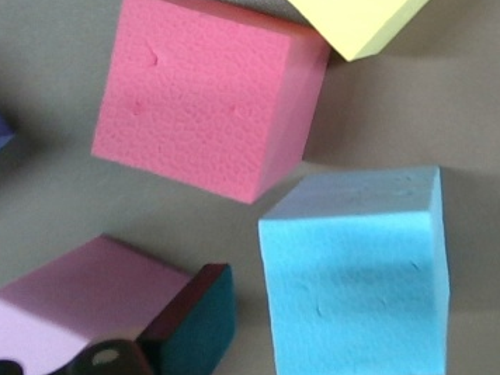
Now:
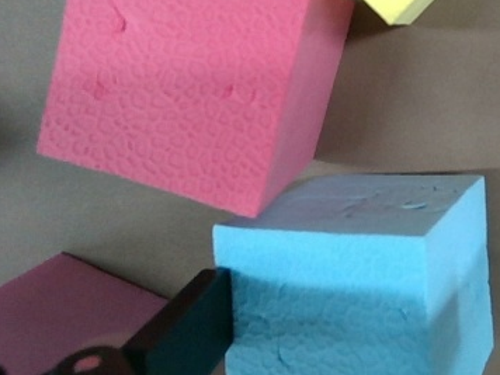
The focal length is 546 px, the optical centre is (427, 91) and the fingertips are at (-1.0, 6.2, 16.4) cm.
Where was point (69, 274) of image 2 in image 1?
[107, 252]
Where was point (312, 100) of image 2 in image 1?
[299, 114]
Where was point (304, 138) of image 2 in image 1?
[292, 143]
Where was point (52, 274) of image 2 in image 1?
[93, 252]
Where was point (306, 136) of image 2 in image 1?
[295, 142]
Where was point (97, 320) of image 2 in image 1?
[129, 291]
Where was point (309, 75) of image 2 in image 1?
[295, 95]
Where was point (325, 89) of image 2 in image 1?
[310, 105]
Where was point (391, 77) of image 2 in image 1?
[363, 96]
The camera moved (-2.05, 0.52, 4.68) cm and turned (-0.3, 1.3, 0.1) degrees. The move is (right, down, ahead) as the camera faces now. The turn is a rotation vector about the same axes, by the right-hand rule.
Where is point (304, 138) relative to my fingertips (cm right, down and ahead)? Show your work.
Match in image 1: (292, 143)
Lens distortion: small
Corrected for the turn = (292, 143) rotated by (0.3, -1.3, -0.1) degrees = (279, 141)
Disparity in x = 279 − 304 = -25 px
Pixels from centre = 279 − 427 = -148 px
Depth = (focal length × move right − pixels from centre × move ahead) / disparity = (546 × (-2.05) − (-148) × 4.68) / (-25) = (-1119.3 − (-692.64)) / (-25) = -426.66 / (-25) = 17.1 cm
Right of the camera = (x − centre x) × depth / focal length = (304 − 427) × 17.1 / 546 = -3.9 cm
Down from the camera = (y − centre y) × depth / focal length = (138 − 91) × 17.1 / 546 = 1.5 cm
From the fingertips = (right, down, depth) − fingertips = (-3.9, 1.5, 17.1) − (-1.0, 6.2, 16.4) = (-2.9, -4.7, 0.7) cm
Is that point where the fingertips would close? no
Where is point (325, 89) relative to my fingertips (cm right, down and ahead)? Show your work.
Match in image 1: (310, 105)
Lens distortion: small
Corrected for the turn = (310, 105) rotated by (0.3, -1.3, -0.1) degrees = (297, 102)
Disparity in x = 297 − 325 = -28 px
Pixels from centre = 297 − 427 = -130 px
Depth = (focal length × move right − pixels from centre × move ahead) / disparity = (546 × (-2.05) − (-130) × 4.68) / (-28) = (-1119.3 − (-608.4)) / (-28) = -510.9 / (-28) = 18.2 cm
Right of the camera = (x − centre x) × depth / focal length = (325 − 427) × 18.2 / 546 = -3.4 cm
Down from the camera = (y − centre y) × depth / focal length = (89 − 91) × 18.2 / 546 = -0.1 cm
From the fingertips = (right, down, depth) − fingertips = (-3.4, -0.1, 18.2) − (-1.0, 6.2, 16.4) = (-2.4, -6.3, 1.8) cm
Is that point where the fingertips would close? no
